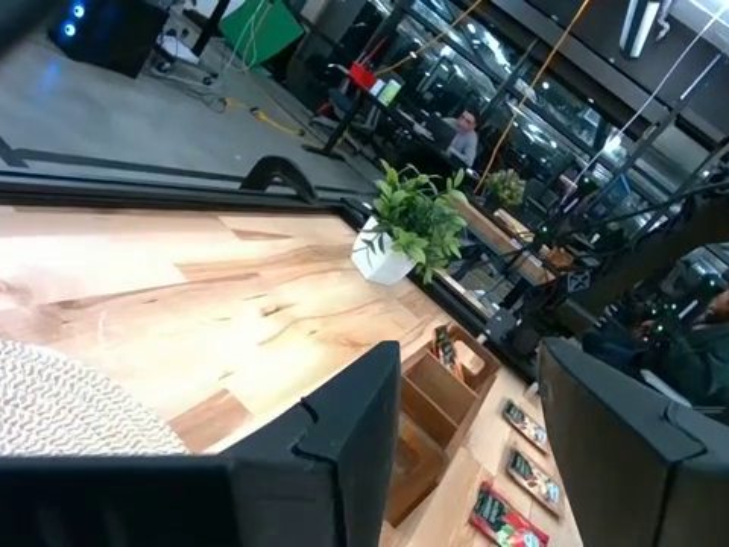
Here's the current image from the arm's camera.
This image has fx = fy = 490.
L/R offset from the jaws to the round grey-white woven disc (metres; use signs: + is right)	-0.201
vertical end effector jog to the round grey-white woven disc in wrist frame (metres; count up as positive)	-0.080
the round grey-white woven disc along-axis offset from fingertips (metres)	0.101
